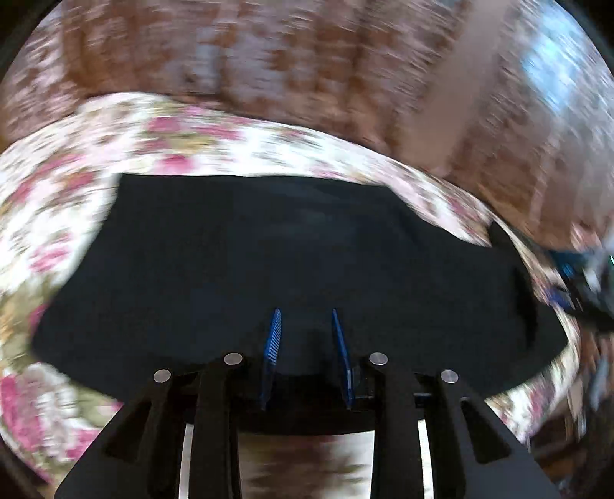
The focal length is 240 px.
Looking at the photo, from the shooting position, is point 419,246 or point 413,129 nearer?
point 419,246

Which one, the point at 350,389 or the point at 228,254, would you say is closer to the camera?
the point at 350,389

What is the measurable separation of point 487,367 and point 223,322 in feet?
0.863

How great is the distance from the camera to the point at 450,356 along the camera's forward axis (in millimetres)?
180

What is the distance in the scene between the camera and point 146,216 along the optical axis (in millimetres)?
186

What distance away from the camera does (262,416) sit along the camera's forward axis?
0.119 metres

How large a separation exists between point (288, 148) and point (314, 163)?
50 millimetres

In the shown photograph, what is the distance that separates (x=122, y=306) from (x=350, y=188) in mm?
273

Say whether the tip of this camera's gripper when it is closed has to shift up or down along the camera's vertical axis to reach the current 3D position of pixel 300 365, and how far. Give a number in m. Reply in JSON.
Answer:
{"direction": "down", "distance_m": 0.037}

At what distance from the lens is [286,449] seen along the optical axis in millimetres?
111

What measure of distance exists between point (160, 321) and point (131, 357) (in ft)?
0.114

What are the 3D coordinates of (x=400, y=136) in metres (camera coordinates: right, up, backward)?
(0.211, 0.271, -0.456)

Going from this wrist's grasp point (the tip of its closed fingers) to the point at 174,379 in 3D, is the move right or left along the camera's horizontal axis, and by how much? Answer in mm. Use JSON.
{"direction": "left", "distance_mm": 46}

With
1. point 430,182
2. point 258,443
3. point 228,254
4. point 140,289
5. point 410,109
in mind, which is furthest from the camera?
point 430,182

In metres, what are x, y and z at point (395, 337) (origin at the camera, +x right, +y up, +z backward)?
(0.073, -0.067, -0.179)

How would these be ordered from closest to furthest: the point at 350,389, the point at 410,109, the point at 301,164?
1. the point at 350,389
2. the point at 301,164
3. the point at 410,109

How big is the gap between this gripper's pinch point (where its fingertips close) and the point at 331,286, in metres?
0.068

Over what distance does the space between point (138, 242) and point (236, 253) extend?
0.091 meters

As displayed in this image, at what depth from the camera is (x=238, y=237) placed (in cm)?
19.9

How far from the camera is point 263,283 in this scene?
179 mm

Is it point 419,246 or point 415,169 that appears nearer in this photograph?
point 419,246

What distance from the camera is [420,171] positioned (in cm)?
48.9

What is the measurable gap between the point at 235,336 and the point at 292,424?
7.0 cm

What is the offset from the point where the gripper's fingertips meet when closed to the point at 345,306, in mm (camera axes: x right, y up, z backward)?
(31, -5, -55)

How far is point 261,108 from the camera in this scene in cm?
40.0

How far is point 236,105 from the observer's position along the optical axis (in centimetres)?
38.7

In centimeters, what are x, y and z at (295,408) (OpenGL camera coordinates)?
(-0.7, -9.5, -12.7)
